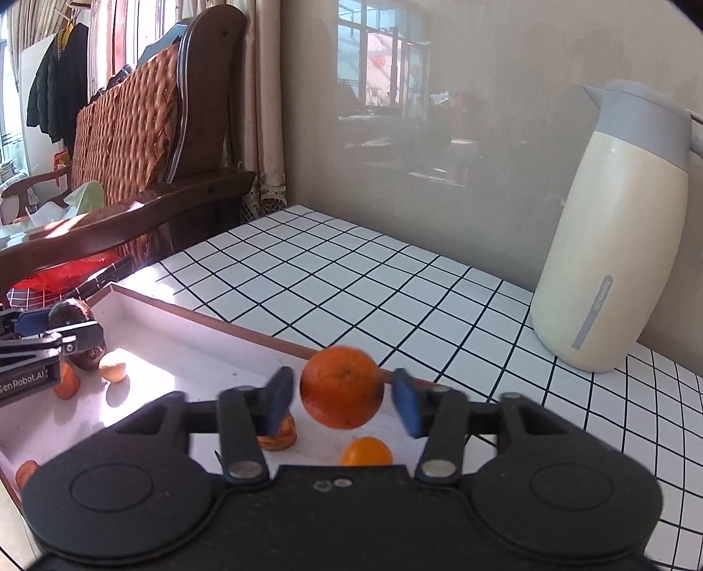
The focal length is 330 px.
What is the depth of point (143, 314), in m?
0.275
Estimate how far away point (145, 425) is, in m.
0.069
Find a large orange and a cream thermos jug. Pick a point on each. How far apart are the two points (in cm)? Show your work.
Large orange: pixel (340, 381), depth ~ 12.0 cm
Cream thermos jug: pixel (611, 256), depth ~ 20.1 cm
Difference across the image ~ 22.9 cm
Depth difference = 20.1 - 12.0 = 8.1 cm
Total distance = sqrt(difference across the image**2 + depth difference**2) = sqrt(22.9**2 + 8.1**2) = 24.3 cm
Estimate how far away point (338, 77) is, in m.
0.438
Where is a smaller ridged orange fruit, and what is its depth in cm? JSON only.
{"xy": [367, 450], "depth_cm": 17.4}
